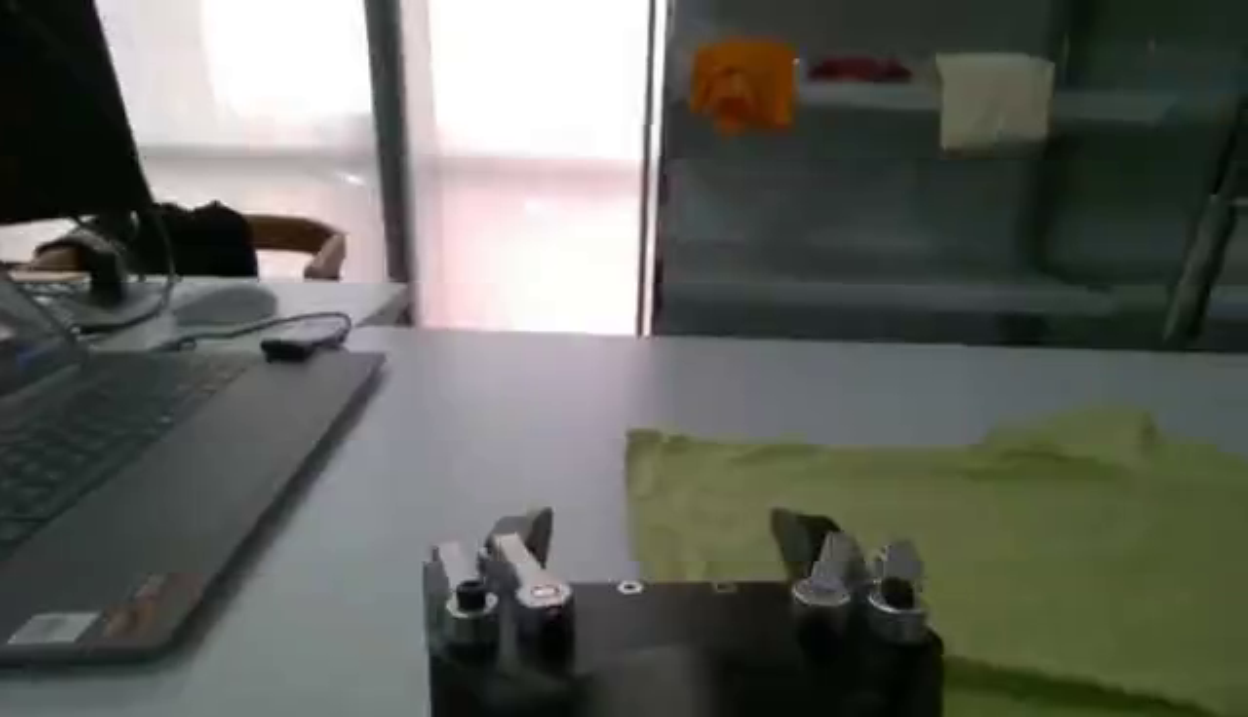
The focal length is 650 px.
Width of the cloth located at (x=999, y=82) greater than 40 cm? No.
